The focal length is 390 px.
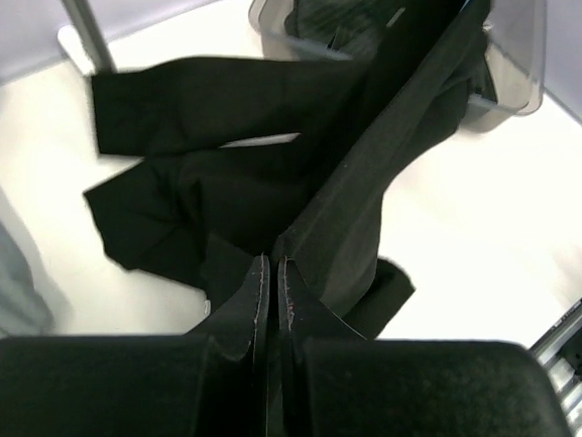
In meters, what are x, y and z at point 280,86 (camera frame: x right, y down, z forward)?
(-0.012, -0.157, 0.465)

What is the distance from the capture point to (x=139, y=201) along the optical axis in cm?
48.7

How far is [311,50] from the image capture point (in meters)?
0.534

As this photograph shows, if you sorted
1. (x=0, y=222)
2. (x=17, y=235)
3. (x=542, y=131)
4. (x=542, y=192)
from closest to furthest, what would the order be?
(x=0, y=222) < (x=17, y=235) < (x=542, y=192) < (x=542, y=131)

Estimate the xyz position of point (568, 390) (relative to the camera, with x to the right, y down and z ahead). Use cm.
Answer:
(33.0, 20.4, 47.0)

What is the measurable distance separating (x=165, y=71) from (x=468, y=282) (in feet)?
1.518

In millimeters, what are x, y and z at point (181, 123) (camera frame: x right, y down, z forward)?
(-138, -119, 490)

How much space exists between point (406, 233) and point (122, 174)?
15.07 inches

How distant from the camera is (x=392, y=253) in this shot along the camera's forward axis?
51.6 cm

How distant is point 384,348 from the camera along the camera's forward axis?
3.4 centimetres

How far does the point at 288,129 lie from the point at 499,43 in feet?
1.488

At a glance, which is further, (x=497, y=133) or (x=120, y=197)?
(x=497, y=133)

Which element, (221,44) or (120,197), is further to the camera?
(221,44)

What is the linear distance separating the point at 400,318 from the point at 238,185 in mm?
255

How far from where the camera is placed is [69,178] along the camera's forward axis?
0.506 metres

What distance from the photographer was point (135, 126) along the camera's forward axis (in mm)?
494

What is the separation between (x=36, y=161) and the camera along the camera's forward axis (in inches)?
20.09

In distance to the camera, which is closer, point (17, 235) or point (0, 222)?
point (0, 222)

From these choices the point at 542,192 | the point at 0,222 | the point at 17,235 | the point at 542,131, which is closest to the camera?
the point at 0,222

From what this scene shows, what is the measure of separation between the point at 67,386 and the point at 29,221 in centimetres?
54.1

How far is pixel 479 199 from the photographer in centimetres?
56.7

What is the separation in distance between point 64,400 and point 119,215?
1.618 ft

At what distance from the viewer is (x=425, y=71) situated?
0.183m
